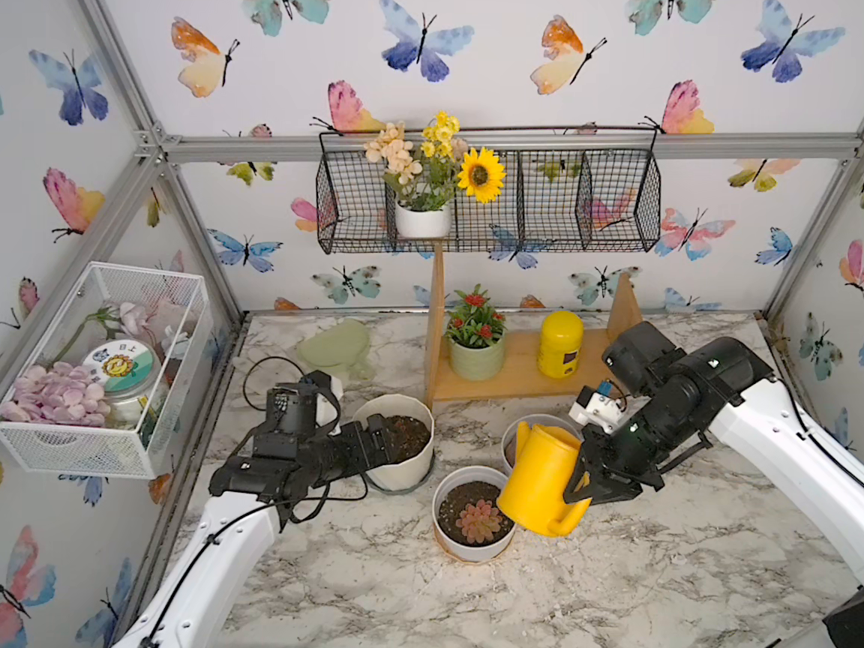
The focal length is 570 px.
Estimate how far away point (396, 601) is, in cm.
85.3
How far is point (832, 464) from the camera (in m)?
0.463
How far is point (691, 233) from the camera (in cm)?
112.2
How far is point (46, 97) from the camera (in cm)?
76.8
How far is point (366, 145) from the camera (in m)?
0.866
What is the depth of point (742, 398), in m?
0.501
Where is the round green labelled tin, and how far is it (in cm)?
(121, 367), 66.6 cm
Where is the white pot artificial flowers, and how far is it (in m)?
(423, 183), 0.957 m
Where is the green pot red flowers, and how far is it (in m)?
(475, 330), 0.938 m
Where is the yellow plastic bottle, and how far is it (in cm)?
(562, 332), 96.0 cm
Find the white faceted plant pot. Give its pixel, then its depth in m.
(408, 423), 0.961 m
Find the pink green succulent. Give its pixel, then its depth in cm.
(478, 521), 82.4 cm
